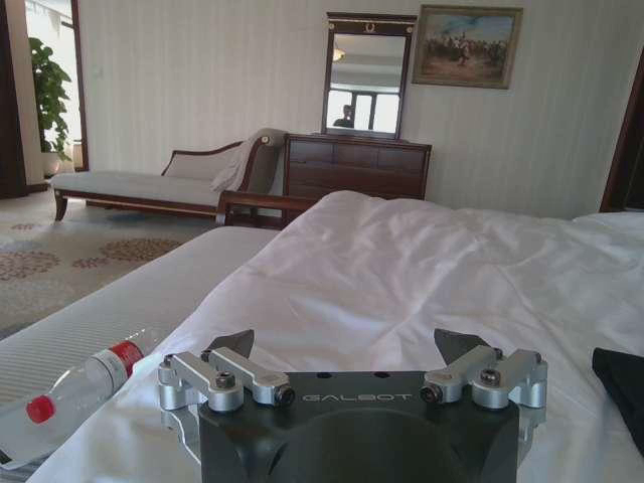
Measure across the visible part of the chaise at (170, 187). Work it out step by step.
True span ≈ 191.3 cm
Opposite edges: (56, 213), (278, 163)
Span in pixels = sqrt((278 - 56)^2 + (213 - 163)^2) = 228 px
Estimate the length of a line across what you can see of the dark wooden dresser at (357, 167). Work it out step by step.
True span ≈ 112.5 cm
Opposite edges: (285, 166), (427, 169)
Span in pixels = sqrt((427 - 285)^2 + (169 - 166)^2) = 142 px
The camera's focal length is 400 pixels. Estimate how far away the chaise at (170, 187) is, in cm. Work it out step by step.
Distance from the camera = focal length * true span / span in pixels = 400 * 191.3 / 228 = 335.6 cm
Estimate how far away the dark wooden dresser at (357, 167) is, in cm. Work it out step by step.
Distance from the camera = focal length * true span / span in pixels = 400 * 112.5 / 142 = 316.9 cm
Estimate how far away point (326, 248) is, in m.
0.786
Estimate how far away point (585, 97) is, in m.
3.237
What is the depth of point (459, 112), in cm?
339.6
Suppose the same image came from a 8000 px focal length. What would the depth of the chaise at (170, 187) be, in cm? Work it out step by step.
Distance from the camera = focal length * true span / span in pixels = 8000 * 191.3 / 228 = 6712.3 cm
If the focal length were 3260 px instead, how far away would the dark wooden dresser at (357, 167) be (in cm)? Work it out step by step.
Distance from the camera = focal length * true span / span in pixels = 3260 * 112.5 / 142 = 2582.7 cm
